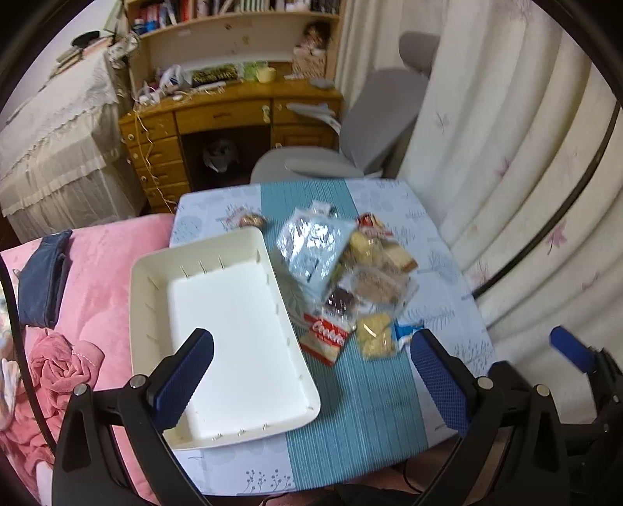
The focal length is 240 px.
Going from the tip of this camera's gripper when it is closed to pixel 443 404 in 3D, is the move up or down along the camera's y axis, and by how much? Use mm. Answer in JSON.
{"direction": "down", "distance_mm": 22}

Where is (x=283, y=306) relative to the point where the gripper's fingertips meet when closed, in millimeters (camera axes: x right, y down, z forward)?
(-38, 24, 203)

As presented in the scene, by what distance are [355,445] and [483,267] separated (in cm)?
44.0

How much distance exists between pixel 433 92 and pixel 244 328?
2.292 ft

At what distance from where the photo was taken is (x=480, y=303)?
17.65 inches

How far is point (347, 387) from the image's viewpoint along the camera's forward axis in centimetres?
35.0

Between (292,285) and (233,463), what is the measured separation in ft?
1.107

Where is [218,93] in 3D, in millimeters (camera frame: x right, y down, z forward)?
(-451, -838, 896)

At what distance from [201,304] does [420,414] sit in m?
0.442

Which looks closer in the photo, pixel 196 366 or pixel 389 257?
pixel 196 366

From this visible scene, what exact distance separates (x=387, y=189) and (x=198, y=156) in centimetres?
124.6

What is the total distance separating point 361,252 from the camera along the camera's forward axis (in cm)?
41.7

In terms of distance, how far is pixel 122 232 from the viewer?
0.623 m

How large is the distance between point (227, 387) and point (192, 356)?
0.299 m

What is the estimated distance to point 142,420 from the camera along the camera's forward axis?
1.88 inches

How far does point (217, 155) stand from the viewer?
1.418m

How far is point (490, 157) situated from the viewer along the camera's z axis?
351mm

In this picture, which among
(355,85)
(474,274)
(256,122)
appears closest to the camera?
(474,274)

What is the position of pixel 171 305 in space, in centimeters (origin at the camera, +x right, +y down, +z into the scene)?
(-26.2, 7.8, 39.4)

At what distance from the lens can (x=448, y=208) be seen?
21.63 inches

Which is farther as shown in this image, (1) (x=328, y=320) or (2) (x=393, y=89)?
(2) (x=393, y=89)

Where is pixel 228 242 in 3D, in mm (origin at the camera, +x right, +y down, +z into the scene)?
(-144, -39, 404)

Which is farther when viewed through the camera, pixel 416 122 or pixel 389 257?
pixel 416 122

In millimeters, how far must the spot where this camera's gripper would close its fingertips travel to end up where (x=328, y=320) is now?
277

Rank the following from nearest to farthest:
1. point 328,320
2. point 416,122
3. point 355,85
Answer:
point 328,320
point 416,122
point 355,85

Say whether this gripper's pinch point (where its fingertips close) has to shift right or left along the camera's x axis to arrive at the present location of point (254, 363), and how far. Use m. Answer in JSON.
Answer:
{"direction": "left", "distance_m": 0.090}

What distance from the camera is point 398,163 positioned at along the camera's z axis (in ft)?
2.425
